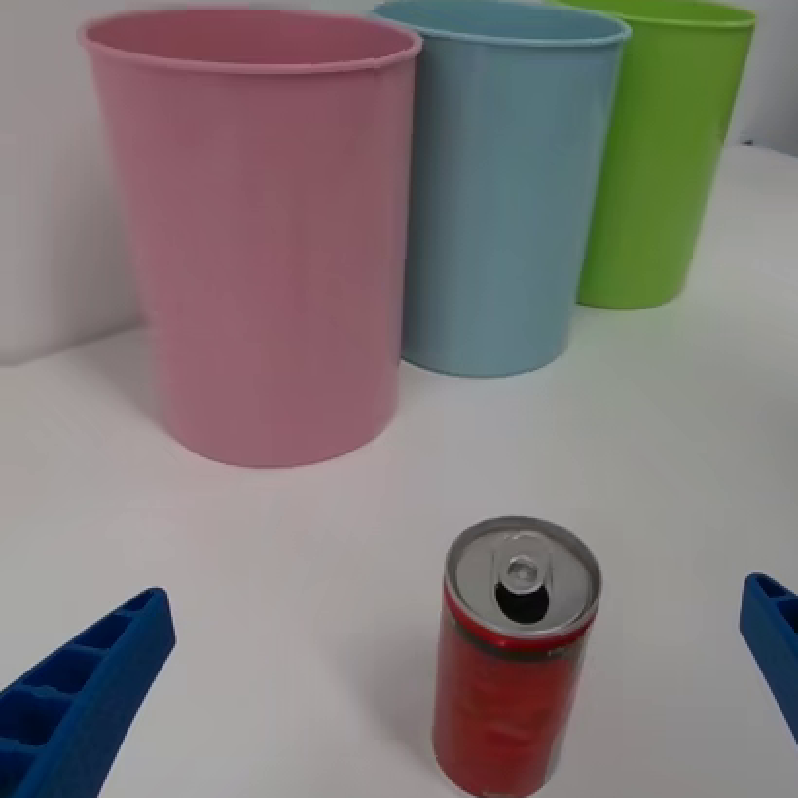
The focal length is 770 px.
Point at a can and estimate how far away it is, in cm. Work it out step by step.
Location: (510, 666)
Opposite edges: (439, 653), (581, 665)
Apparent span = sqrt((581 - 439)^2 + (665 - 653)^2) = 143 px
Real span: about 4.8 cm
Depth = focal length * real span / apparent span = 770 * 4.8 / 143 = 25.8 cm
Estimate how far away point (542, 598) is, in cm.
24.8
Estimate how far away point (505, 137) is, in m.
0.440
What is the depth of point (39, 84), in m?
0.454
